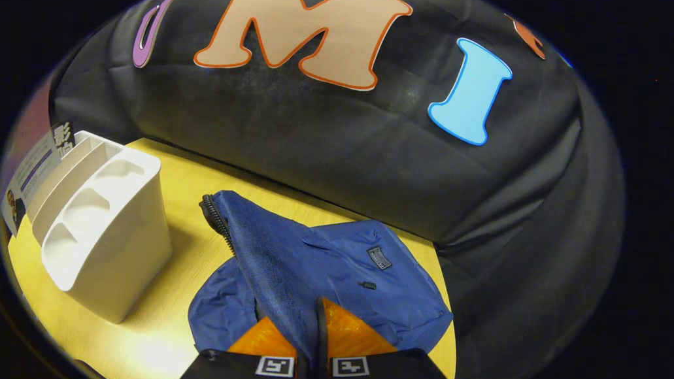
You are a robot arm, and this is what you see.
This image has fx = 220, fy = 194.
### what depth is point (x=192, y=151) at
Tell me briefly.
Approximately 53.6 centimetres.

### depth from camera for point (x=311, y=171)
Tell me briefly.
Estimated at 49.2 centimetres.

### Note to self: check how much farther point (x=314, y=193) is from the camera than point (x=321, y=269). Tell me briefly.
23.9 centimetres more distance.

